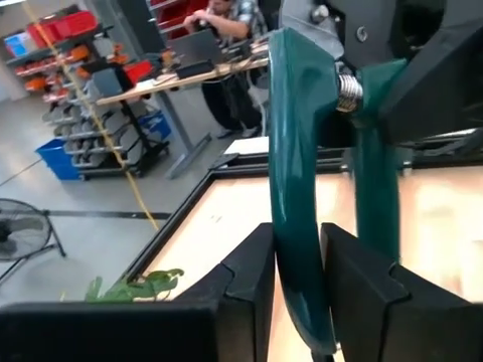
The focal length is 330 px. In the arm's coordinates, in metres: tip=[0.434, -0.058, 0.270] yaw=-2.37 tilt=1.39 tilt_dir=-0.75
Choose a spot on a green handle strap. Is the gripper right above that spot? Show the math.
Green handle strap: at (303, 91)
Going straight down, the gripper lands at: (299, 240)
Error right in the image: about 0.013 m
Error up in the image: about 0.011 m
Image right, in the arm's axes = (cos(yaw), sin(yaw)) = (cos(-2.37), sin(-2.37)) = (-0.717, -0.697)
Image up, in the arm's axes = (-sin(yaw), cos(yaw)) = (0.697, -0.717)
Move = error right * image right + error up * image up = 0.013 * (-0.717, -0.697) + 0.011 * (0.697, -0.717) = (-0.002, -0.017) m
Goal = tip + move = (0.434, -0.058) + (-0.002, -0.017) = (0.432, -0.075) m
Length of the move = sqrt((-0.002)^2 + (-0.017)^2) = 0.017 m
Lined up (within 0.02 m)? 0.017 < 0.02, so yes
